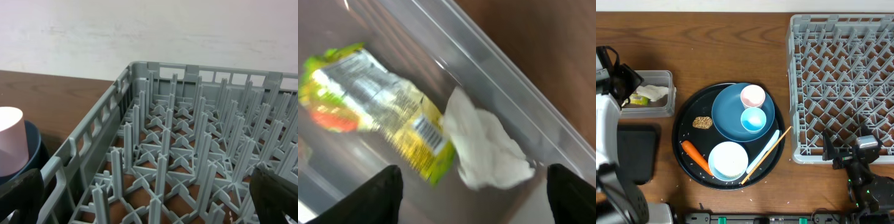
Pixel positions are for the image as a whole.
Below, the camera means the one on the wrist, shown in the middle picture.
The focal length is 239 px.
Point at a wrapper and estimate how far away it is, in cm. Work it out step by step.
Pixel: (371, 109)
Opposite edges: (308, 59), (448, 169)
Size in pixels = sqrt((448 - 308)**2 + (169 - 59)**2) = 178 px
Actual size ~ 13.5 cm
Depth = focal length * actual size / size in pixels = 239 * 13.5 / 178 = 18.1 cm
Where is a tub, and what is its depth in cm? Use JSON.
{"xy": [517, 99], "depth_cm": 17.4}
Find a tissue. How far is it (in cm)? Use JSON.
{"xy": [484, 151], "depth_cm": 21.0}
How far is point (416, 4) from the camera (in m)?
0.175
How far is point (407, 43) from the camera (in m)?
0.227
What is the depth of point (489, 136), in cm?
21.5
